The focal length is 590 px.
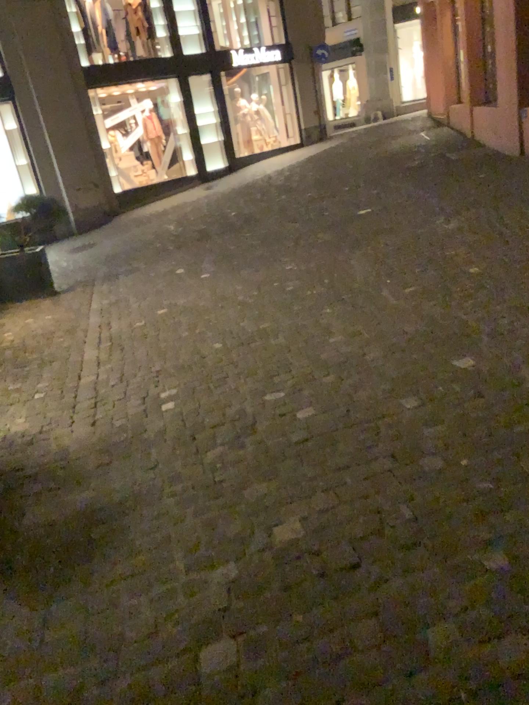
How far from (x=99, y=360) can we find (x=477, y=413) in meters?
2.91

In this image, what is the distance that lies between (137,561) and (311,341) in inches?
76.9

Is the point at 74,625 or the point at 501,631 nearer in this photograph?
the point at 501,631

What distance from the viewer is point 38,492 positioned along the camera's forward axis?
2.69m

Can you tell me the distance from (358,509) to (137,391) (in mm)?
1976

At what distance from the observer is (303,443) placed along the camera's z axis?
2541 mm

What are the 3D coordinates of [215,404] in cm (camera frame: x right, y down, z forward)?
(-26, 32, 315)

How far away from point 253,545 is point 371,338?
5.93 feet

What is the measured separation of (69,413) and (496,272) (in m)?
2.93

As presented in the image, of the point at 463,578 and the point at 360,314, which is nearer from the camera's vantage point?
the point at 463,578

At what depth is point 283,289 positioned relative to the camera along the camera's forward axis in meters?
4.93

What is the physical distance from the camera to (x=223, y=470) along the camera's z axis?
2.49 m

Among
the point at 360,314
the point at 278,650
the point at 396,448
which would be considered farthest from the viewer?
the point at 360,314

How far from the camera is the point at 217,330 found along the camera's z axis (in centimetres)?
438

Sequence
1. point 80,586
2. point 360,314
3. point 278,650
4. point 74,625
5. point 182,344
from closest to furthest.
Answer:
point 278,650, point 74,625, point 80,586, point 360,314, point 182,344

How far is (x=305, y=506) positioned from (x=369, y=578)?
43cm

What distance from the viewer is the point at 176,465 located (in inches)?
104

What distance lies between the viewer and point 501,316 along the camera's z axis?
130 inches

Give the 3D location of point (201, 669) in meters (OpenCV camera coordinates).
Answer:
(-0.16, 0.86, 1.57)

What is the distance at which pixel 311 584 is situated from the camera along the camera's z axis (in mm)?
1757

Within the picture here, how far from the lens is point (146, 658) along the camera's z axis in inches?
65.0

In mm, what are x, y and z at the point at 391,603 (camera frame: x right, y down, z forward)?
(351, 708, 1619)
